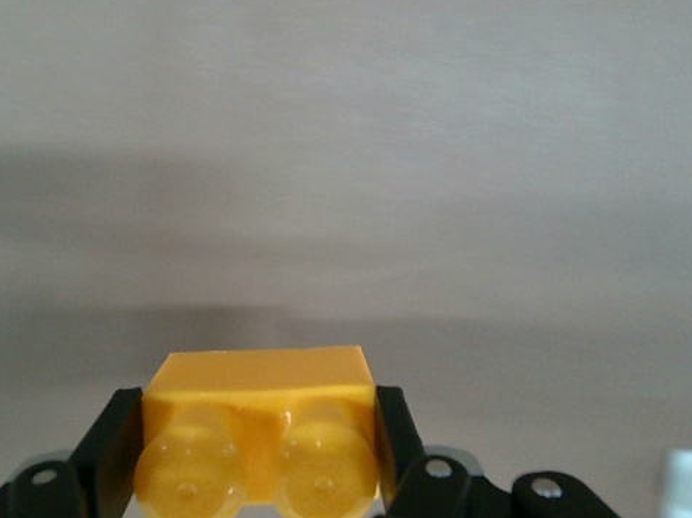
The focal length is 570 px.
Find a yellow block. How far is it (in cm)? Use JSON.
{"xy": [247, 426], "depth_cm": 14.7}
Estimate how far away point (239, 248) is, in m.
0.250
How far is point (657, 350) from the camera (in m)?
0.278
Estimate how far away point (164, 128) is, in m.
0.240
